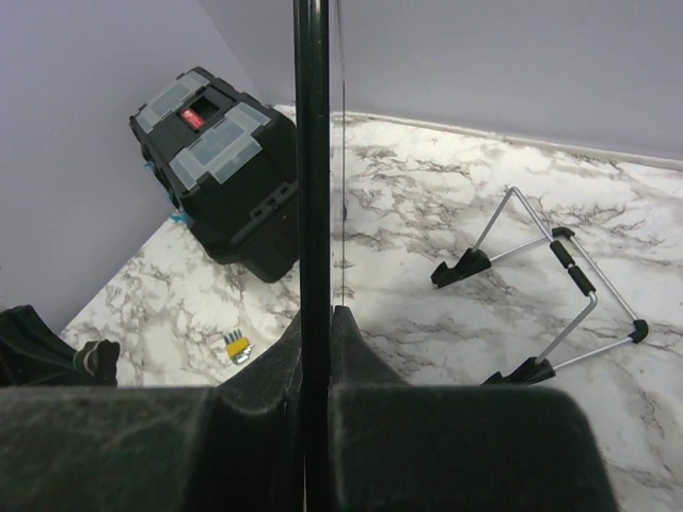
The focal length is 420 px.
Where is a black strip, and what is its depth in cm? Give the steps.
Position in the image: (577, 274)
Edges: (572, 267), (590, 292)
Size in pixels = sqrt((590 - 572)**2 + (292 - 267)**2) = 31 px
True size ~ 2.5 cm
Depth = focal length * true size / size in pixels = 420 * 2.5 / 31 = 33.9 cm
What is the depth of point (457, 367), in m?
0.467
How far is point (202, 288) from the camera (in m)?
0.738
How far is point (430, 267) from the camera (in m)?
0.558
